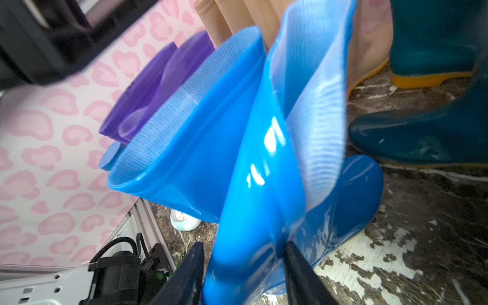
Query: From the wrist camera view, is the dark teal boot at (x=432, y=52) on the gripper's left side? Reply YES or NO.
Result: NO
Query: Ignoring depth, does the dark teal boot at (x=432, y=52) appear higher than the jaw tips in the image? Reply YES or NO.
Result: YES
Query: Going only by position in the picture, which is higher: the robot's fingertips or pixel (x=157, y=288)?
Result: the robot's fingertips
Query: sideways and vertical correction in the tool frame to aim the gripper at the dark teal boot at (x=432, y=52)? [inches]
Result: 11.6 in to the right, 4.0 in up
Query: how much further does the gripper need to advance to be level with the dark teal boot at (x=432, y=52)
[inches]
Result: around 9.5 in
